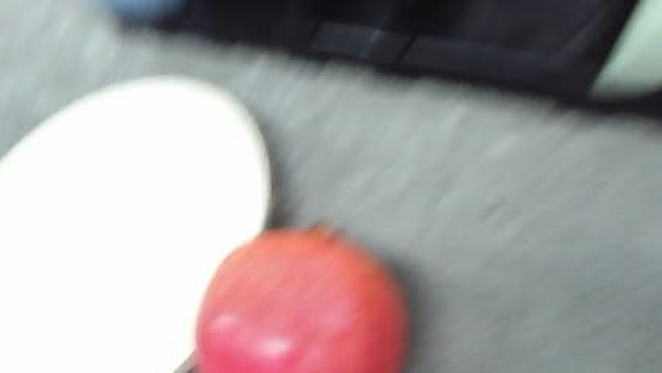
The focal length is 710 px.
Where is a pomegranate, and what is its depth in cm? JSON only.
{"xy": [302, 337], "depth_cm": 23.3}
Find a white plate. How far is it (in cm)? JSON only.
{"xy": [87, 250], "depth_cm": 39.6}
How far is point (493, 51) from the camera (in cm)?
33.4
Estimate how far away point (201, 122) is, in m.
0.385
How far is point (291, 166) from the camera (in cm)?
35.9
